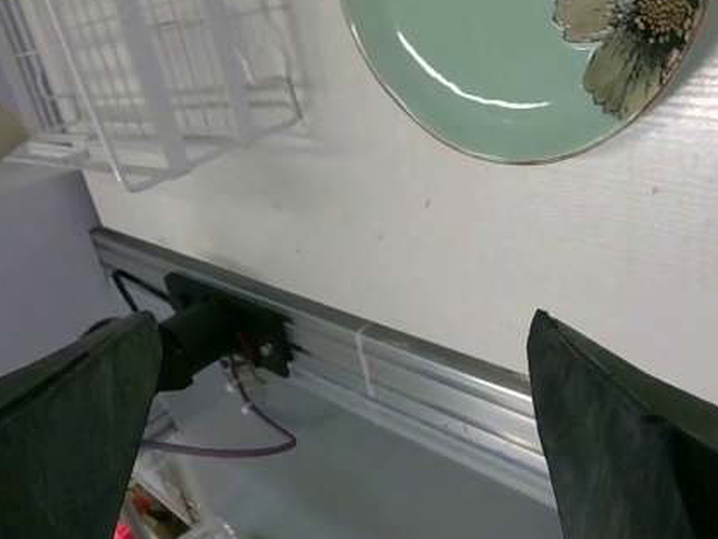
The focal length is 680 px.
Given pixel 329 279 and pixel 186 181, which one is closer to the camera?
pixel 329 279

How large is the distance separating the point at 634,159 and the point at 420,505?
0.391 m

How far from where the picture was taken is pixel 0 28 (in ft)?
2.273

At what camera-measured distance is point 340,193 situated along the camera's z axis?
484 millimetres

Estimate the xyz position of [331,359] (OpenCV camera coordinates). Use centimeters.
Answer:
(-2.4, 7.8, 59.5)

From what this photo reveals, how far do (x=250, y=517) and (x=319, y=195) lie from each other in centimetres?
61.5

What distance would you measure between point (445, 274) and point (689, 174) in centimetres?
17.8

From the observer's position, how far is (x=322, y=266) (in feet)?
1.782

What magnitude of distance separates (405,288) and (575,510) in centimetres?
36.6

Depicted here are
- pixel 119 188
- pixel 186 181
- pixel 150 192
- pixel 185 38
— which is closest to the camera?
pixel 185 38

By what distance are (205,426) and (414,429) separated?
1.455 ft

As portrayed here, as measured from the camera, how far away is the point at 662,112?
29.5cm

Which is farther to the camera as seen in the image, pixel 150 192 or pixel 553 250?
pixel 150 192

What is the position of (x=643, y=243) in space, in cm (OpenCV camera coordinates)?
(14.0, -1.3, 33.1)

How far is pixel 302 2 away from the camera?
1.392 ft

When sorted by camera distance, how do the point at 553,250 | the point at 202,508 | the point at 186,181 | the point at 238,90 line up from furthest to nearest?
the point at 202,508 → the point at 186,181 → the point at 238,90 → the point at 553,250

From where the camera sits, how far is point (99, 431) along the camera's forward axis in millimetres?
118

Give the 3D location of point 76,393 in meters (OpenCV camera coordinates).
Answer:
(-0.045, 0.020, 0.109)

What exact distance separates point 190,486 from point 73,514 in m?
1.060

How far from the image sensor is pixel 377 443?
602 millimetres

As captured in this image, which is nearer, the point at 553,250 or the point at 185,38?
the point at 553,250

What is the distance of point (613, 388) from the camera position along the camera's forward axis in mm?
99

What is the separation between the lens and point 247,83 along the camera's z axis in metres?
0.504
